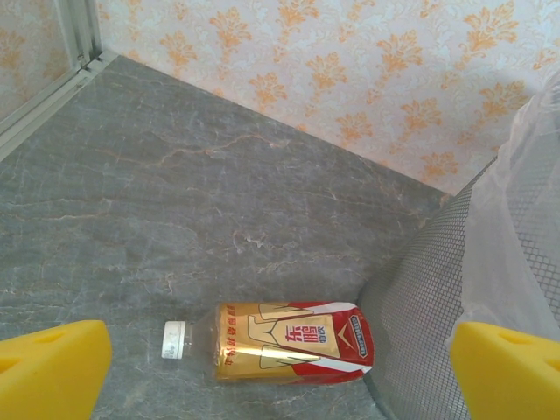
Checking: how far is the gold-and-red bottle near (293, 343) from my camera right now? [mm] 288 mm.
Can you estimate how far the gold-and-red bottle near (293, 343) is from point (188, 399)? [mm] 107 mm.
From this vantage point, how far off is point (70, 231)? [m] 0.350 m.
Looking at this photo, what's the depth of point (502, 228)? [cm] 18.8 cm.
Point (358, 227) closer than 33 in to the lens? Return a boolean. True
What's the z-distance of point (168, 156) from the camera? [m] 0.437 m.
